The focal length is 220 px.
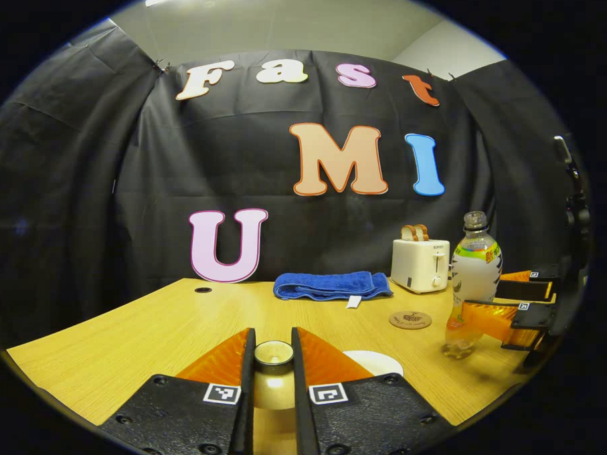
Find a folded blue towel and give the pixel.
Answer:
(332, 284)

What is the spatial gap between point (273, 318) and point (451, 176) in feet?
3.872

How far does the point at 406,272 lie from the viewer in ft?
2.177

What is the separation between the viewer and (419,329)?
33.8 cm

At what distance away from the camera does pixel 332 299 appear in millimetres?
570

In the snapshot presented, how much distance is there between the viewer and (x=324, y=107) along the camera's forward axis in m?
0.908

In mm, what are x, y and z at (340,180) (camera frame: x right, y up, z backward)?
(160, 224, -886)

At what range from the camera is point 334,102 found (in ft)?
3.002

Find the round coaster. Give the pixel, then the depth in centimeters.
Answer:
[410,318], 39.7 centimeters

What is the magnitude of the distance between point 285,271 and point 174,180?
28.20 inches

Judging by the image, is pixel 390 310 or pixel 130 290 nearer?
pixel 390 310

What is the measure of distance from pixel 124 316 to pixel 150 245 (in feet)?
1.922

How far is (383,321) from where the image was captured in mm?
406

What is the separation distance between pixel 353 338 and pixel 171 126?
4.281ft

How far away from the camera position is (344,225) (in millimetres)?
900

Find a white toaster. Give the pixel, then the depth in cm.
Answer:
[419, 265], 58.8 cm

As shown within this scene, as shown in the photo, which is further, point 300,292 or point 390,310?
point 300,292

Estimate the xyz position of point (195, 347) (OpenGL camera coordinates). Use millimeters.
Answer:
(-165, -218, -257)

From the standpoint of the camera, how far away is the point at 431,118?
0.979 m

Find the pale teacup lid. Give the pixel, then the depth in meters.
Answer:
(274, 356), 0.102 meters

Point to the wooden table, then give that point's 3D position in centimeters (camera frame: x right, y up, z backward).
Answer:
[148,332], at (-27.1, -21.6, -26.6)

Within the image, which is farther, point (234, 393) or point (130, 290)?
point (130, 290)
